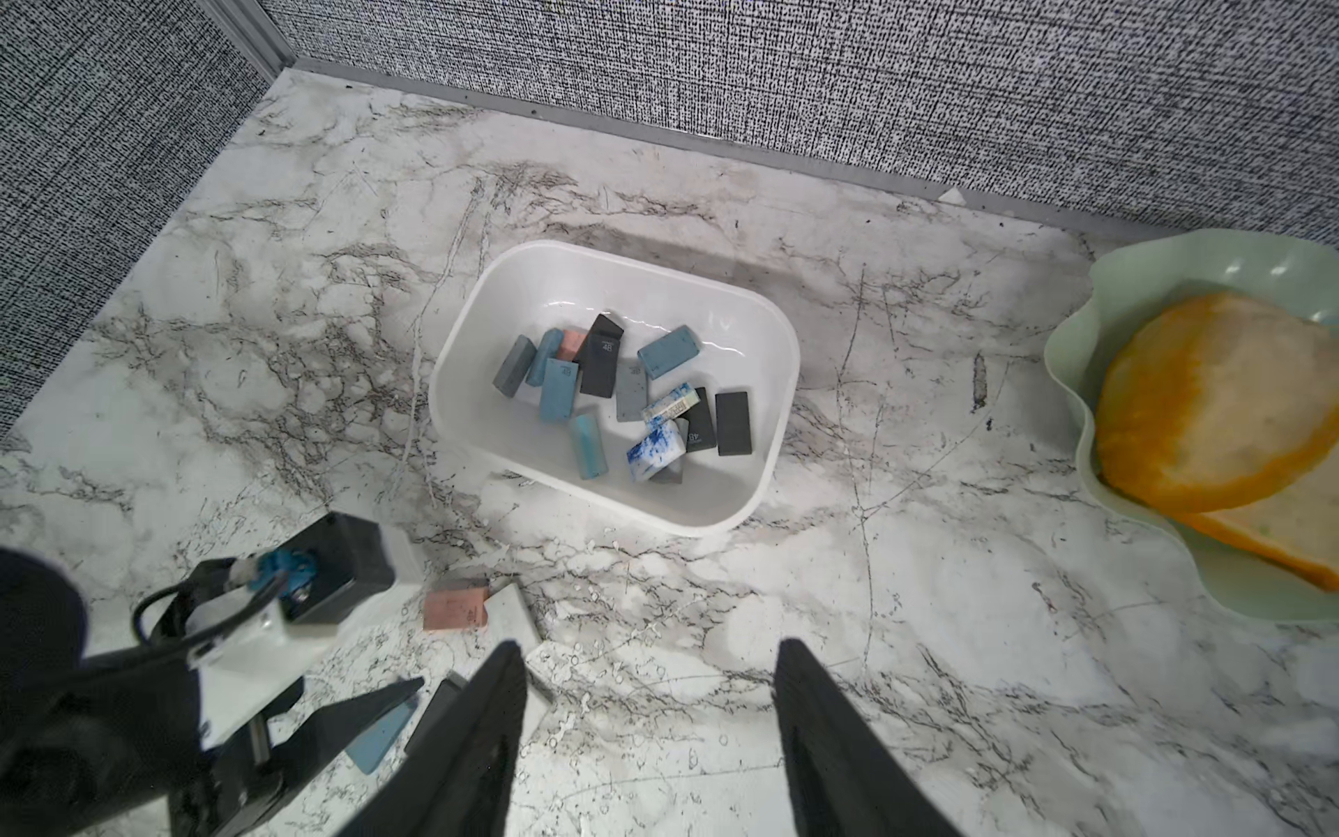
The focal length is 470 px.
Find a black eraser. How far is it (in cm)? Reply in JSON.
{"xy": [732, 402], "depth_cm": 36.3}
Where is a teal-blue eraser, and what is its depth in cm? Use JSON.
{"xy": [560, 370], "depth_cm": 37.3}
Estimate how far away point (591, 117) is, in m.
0.490
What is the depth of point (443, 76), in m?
0.529
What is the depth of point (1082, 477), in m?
0.275
